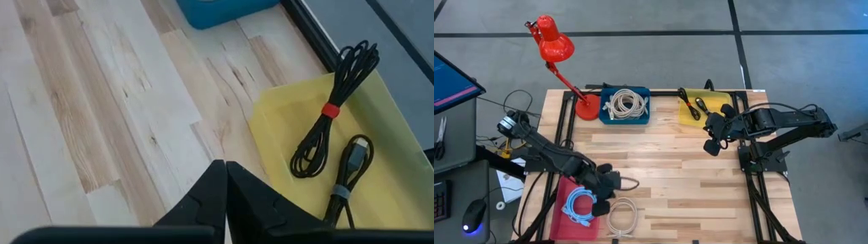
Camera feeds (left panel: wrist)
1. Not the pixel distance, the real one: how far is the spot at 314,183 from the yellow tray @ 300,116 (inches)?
4.0 in
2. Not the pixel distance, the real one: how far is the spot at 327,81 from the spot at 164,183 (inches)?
10.4 in
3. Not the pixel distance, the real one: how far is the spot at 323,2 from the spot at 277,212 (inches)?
79.4 in
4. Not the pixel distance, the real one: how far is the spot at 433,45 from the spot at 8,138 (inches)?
90.4 in
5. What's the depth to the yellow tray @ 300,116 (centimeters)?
41.9 cm
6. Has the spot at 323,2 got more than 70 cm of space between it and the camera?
yes
